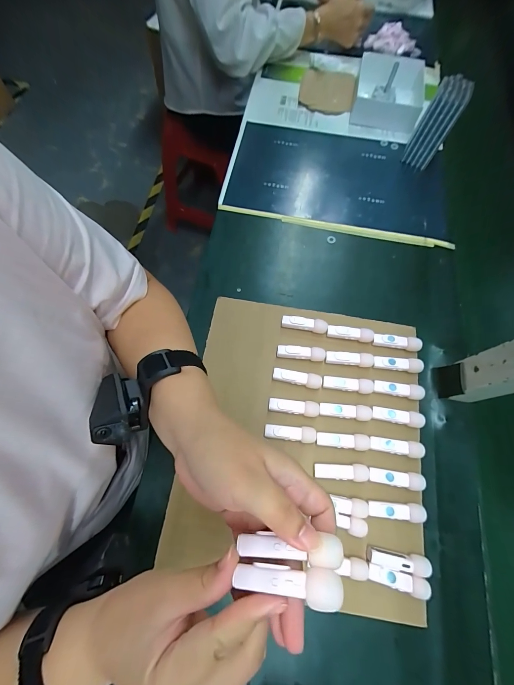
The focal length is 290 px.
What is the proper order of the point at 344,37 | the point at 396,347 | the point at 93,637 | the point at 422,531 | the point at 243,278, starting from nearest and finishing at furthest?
the point at 93,637
the point at 422,531
the point at 396,347
the point at 243,278
the point at 344,37

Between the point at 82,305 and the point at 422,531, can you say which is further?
the point at 422,531

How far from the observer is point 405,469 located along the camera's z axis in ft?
1.151

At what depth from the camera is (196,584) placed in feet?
0.594

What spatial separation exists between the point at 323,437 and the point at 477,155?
2.026 feet

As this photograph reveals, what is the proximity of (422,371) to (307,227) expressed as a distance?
0.954 ft

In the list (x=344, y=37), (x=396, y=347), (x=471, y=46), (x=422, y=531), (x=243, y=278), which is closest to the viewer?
(x=422, y=531)

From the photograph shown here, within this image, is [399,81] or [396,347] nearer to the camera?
[396,347]

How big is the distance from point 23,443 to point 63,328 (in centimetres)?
8.7

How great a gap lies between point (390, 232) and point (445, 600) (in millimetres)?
496

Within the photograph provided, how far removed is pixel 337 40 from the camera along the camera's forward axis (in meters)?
0.619

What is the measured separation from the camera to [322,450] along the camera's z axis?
0.360m

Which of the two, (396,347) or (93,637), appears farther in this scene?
(396,347)

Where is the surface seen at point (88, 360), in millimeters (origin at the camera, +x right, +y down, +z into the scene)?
(-152, 16, 262)

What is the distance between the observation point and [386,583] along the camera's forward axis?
1.004 ft

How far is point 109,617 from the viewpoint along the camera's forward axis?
0.632ft

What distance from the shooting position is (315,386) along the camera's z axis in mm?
384

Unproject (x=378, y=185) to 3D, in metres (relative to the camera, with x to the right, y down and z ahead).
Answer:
(0.217, -0.279, 0.517)

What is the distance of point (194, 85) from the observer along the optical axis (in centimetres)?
79.9

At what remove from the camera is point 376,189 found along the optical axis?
514 millimetres

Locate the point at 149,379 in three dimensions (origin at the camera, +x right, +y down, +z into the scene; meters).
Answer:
(-0.090, 0.031, 0.243)

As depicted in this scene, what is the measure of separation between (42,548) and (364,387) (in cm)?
36.5

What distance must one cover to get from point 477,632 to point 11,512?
1.520ft
